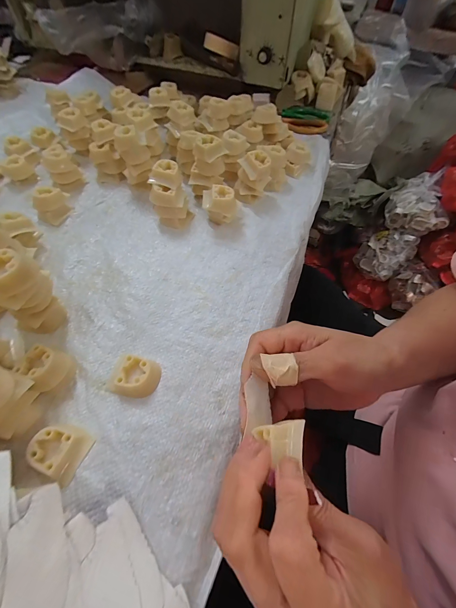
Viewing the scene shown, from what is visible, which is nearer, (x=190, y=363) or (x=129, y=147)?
(x=190, y=363)

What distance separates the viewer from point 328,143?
1.759 ft

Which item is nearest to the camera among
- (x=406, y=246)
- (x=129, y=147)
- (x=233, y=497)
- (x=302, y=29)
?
(x=233, y=497)

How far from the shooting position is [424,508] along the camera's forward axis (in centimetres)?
21.1

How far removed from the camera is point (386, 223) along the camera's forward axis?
1.089 meters

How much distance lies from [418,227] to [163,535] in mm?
1204

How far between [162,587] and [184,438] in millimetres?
90

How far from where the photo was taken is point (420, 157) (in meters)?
1.100

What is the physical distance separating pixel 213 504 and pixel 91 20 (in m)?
0.870

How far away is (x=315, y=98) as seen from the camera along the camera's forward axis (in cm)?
60.8

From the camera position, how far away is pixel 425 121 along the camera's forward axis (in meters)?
1.087

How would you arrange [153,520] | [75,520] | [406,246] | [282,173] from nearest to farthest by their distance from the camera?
[75,520], [153,520], [282,173], [406,246]

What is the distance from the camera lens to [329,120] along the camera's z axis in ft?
1.881

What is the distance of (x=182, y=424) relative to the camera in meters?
0.239

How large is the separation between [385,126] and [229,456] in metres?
1.269

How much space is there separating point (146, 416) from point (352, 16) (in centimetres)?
159.0

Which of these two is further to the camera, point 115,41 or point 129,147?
point 115,41

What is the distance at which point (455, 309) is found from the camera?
253mm

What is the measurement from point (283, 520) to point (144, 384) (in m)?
0.165

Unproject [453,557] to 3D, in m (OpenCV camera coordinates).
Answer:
(0.154, 0.173, 0.184)

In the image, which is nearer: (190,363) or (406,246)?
(190,363)

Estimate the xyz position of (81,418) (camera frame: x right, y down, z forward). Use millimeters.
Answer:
(-131, 102, 241)

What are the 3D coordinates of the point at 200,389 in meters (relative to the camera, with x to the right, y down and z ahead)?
(-0.027, 0.082, 0.259)
